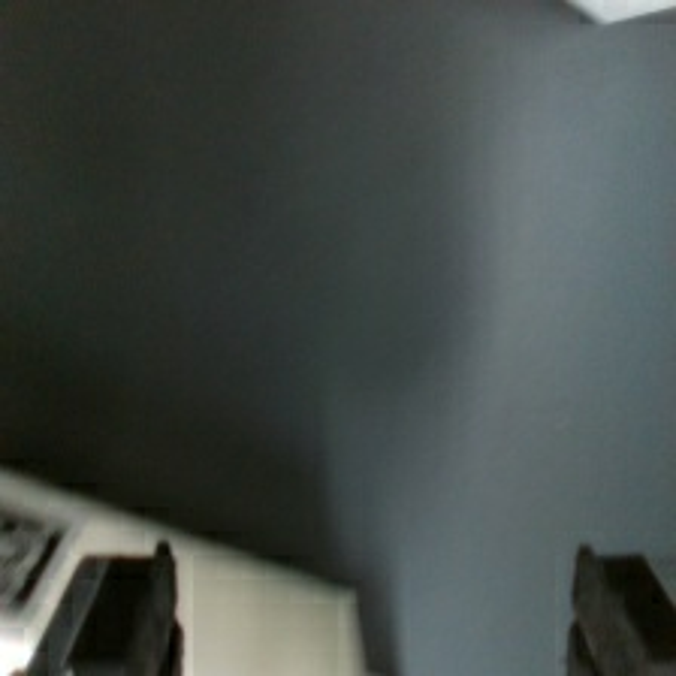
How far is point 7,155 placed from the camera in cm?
11.5

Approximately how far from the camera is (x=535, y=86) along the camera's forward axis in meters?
0.129

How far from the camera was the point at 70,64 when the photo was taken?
115mm

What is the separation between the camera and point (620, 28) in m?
0.129

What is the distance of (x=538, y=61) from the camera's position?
0.419ft

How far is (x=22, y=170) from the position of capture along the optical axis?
4.57 inches

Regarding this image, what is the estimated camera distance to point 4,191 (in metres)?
0.116

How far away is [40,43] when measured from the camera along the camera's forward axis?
4.45 inches
